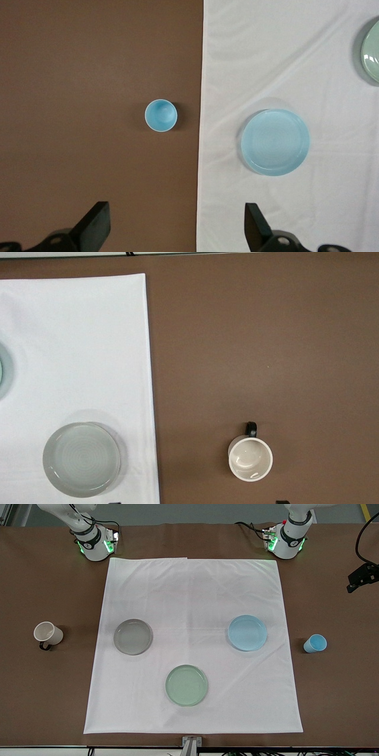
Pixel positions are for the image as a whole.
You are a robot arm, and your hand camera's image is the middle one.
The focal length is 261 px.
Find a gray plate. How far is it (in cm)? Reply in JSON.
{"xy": [81, 458], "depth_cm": 63.1}
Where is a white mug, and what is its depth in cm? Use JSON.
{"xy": [251, 458], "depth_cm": 64.2}
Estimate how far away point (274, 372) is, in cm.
63.4
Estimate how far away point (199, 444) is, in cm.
64.2
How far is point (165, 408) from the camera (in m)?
0.636
